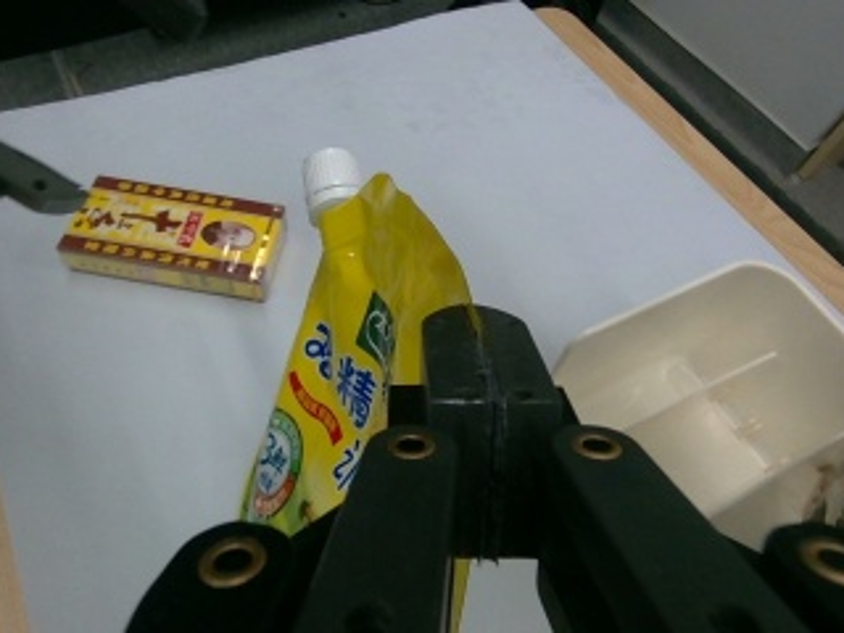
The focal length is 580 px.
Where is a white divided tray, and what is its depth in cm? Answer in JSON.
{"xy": [721, 420], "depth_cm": 33.0}
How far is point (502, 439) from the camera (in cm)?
7.9
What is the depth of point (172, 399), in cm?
31.1
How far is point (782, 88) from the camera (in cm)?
129.4
